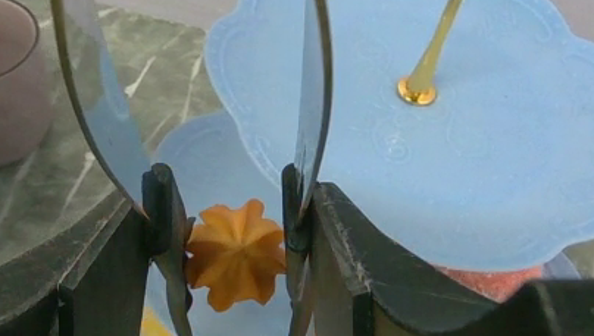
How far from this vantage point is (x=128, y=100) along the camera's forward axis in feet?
1.580

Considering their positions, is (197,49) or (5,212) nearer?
(5,212)

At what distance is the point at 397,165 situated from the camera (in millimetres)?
214

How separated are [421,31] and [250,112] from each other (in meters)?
0.088

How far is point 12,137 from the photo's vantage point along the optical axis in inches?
16.13

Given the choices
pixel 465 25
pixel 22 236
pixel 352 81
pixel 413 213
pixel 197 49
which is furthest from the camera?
pixel 197 49

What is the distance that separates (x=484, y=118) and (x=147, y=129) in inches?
11.60

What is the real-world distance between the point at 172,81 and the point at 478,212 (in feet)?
1.140

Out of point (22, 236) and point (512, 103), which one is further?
point (22, 236)

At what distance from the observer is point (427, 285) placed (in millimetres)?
87

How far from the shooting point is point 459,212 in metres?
0.204

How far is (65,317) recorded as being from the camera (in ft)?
0.288

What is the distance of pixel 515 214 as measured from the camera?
0.204 m

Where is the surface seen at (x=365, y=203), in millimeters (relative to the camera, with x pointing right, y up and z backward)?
(21, -11, -201)

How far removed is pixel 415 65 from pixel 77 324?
0.589 ft

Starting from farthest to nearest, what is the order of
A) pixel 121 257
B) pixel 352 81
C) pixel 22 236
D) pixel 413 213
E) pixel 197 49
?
pixel 197 49 > pixel 22 236 > pixel 352 81 > pixel 413 213 > pixel 121 257

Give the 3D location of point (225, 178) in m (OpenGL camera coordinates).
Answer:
(-0.035, -0.005, -0.308)

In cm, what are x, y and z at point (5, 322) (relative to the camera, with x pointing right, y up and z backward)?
(-3.2, -1.7, -6.9)

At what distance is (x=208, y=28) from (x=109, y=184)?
182 millimetres

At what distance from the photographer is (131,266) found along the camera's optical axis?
13.1cm

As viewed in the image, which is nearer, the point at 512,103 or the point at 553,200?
the point at 553,200

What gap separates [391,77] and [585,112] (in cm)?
7.0

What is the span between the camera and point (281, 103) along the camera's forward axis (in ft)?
0.701
